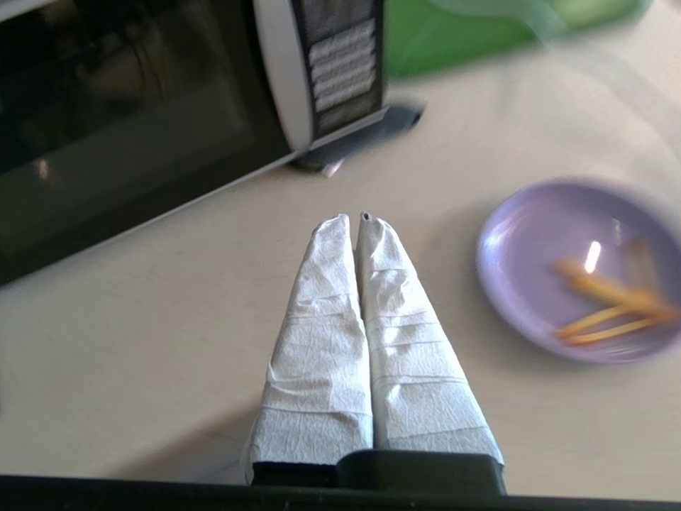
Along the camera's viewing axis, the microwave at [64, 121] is 0.360 meters out.
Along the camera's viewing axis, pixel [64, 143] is 0.374 meters out.
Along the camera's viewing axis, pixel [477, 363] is 0.439 meters out.
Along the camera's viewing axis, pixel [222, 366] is 0.449 meters out.
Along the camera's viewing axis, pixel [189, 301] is 0.484 meters out.
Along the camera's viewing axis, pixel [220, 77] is 0.400 meters out.
